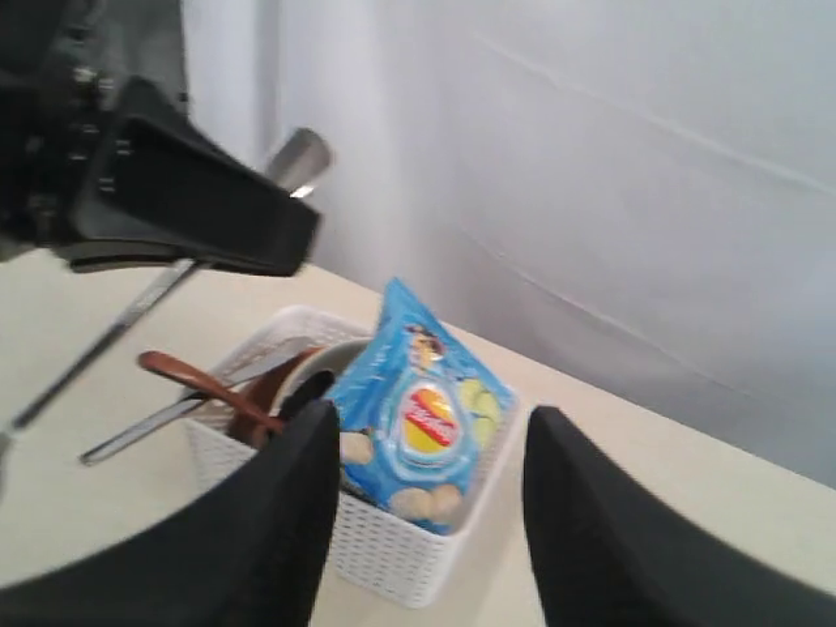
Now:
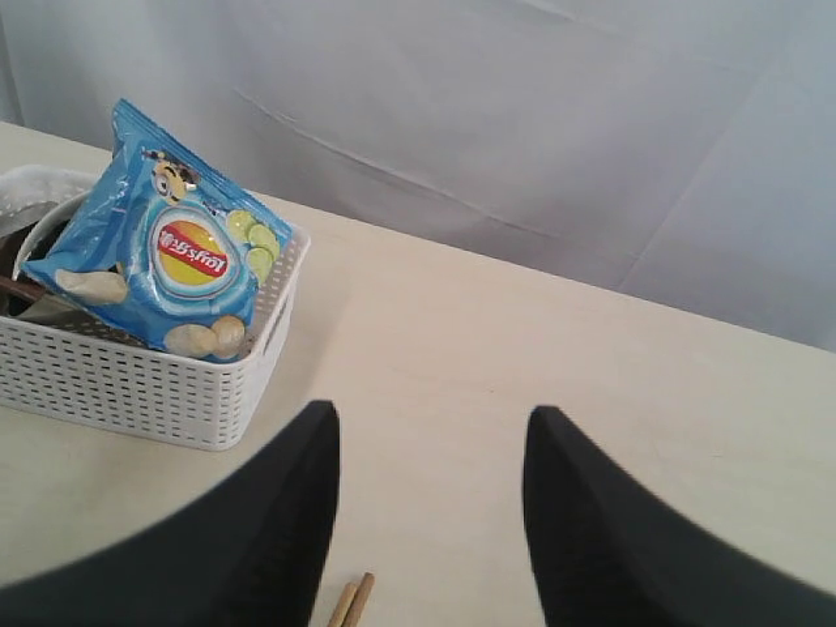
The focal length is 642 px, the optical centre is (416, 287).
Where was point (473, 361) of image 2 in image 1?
hidden
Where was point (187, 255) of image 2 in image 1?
[424, 422]
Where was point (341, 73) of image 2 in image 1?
[559, 220]
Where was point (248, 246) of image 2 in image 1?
[475, 415]
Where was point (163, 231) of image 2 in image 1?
[409, 399]
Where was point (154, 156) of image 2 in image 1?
[412, 329]
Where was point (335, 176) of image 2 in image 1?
[536, 312]
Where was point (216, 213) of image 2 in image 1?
[452, 382]
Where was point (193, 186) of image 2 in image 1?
[440, 356]
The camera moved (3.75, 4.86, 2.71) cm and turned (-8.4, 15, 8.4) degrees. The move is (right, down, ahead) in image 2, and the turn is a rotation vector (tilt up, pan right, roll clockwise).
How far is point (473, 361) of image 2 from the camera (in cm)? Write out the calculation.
Same point in image 1: hidden, so can't triangulate
Depth by eye ≈ 51.9 cm
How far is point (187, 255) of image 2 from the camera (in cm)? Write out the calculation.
Same point in image 1: (424, 422)
Lens distortion: small
With the camera's turn undone = (424, 422) rotated by (8.4, -15, -8.4) degrees = (268, 338)
Parallax in y = 338 - 255 = 83 px
Pixels from centre = 338 - 287 = 51 px
Depth = (focal length × move down - pixels from centre × move ahead) / parallax = (642 × 4.86 - 51 × 2.71) / 83 = (3120.12 - 138.21) / 83 = 2981.91 / 83 = 35.9 cm
